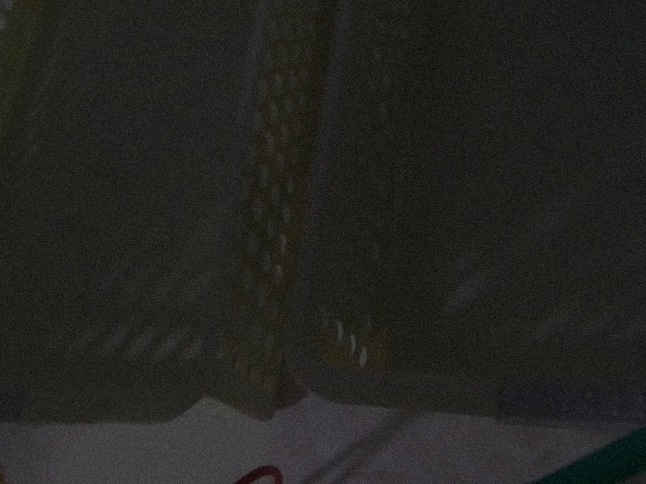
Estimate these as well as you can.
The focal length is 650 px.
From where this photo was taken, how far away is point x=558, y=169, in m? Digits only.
0.281

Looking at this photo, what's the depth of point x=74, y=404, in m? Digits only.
0.205

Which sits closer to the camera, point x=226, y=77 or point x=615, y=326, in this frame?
point x=615, y=326

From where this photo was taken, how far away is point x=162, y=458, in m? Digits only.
0.278

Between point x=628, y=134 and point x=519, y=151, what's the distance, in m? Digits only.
0.048

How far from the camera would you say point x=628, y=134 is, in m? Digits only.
0.279

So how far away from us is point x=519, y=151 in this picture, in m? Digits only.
0.291

